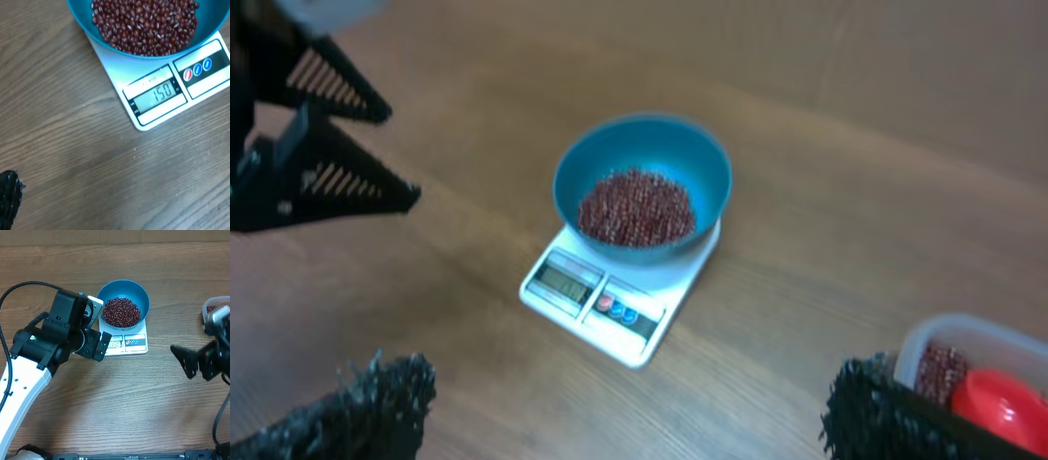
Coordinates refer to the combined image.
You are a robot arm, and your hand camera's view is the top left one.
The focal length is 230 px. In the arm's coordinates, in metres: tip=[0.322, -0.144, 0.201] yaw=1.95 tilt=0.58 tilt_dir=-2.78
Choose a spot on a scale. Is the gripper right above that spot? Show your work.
Scale: pixel (216, 71)
Spot straight below the gripper: (129, 148)
Error right in the image ~ 0.110 m
Error up in the image ~ 0.099 m
Image right, in the arm's axes = (cos(yaw), sin(yaw)) = (cos(1.95), sin(1.95)) = (-0.370, 0.929)
Image up, in the arm's axes = (-sin(yaw), cos(yaw)) = (-0.929, -0.370)
Move = error right * image right + error up * image up = 0.110 * (-0.370, 0.929) + 0.099 * (-0.929, -0.370) = (-0.133, 0.066) m
Target = tip + move = (0.322, -0.144) + (-0.133, 0.066) = (0.189, -0.078) m
Distance to move = sqrt((-0.133)**2 + 0.066**2) = 0.148 m
Lined up (within 0.02 m)? 0.148 >= 0.02, so no
